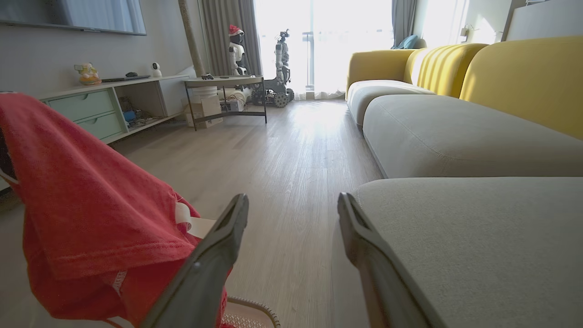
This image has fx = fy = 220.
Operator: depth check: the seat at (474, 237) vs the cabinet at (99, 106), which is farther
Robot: The more distant is the cabinet.
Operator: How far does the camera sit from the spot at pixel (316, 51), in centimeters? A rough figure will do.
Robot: 359 centimeters from the camera.
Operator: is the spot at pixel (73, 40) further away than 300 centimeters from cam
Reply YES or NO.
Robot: NO
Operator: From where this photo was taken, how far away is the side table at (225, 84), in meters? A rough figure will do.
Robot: Close to 2.05 meters.
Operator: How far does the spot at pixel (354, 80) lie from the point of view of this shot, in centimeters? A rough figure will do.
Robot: Around 274 centimeters.
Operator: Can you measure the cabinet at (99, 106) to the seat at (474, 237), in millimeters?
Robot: Just about 2005 millimeters.
